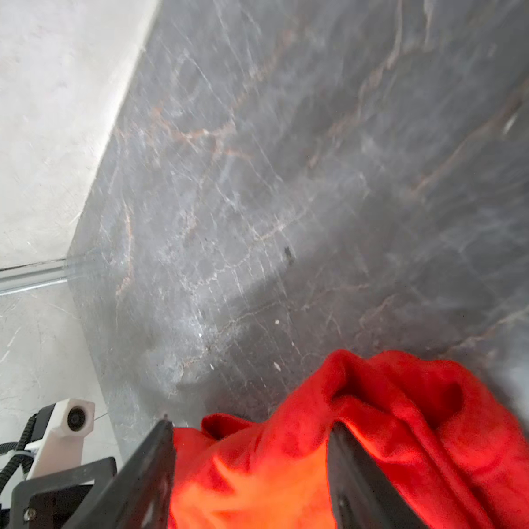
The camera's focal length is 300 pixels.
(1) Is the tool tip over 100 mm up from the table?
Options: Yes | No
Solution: No
